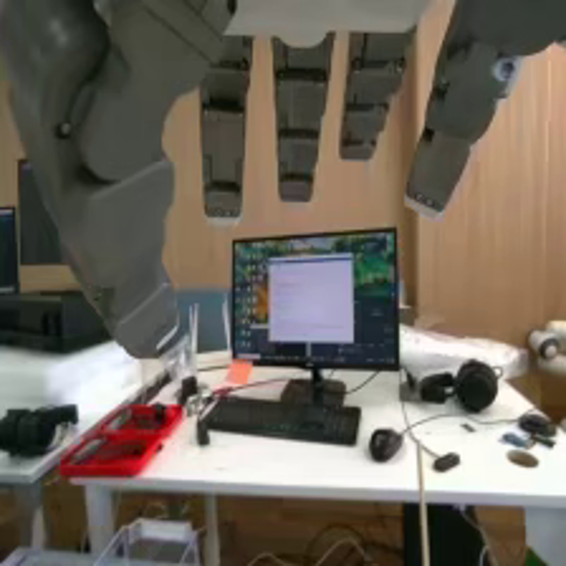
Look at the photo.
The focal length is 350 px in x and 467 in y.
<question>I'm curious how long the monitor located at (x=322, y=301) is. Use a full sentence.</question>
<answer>Tip to tip, the monitor located at (x=322, y=301) measures about 51.9 centimeters.</answer>
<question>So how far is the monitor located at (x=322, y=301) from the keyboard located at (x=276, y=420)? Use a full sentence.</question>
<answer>In the real scene, the monitor located at (x=322, y=301) and the keyboard located at (x=276, y=420) are separated by 30.2 centimeters, point to point.</answer>
